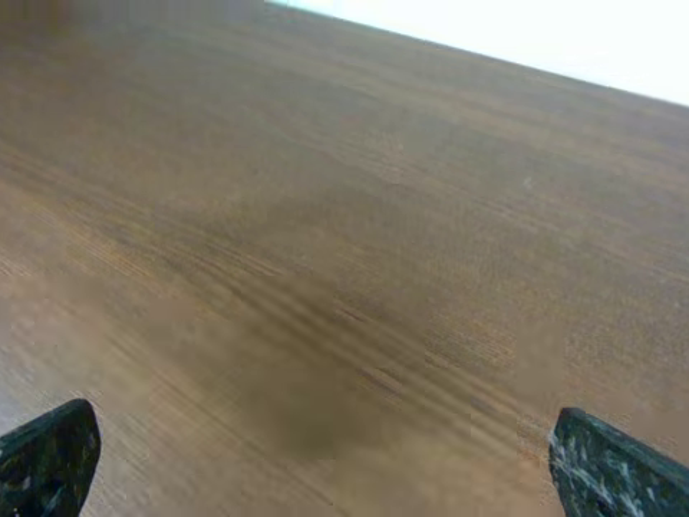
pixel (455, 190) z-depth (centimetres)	38.6
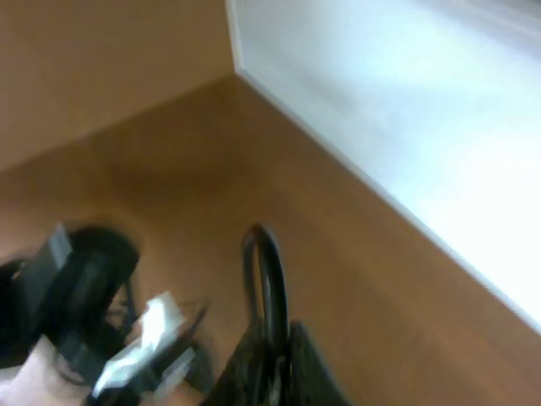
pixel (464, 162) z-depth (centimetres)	54.2
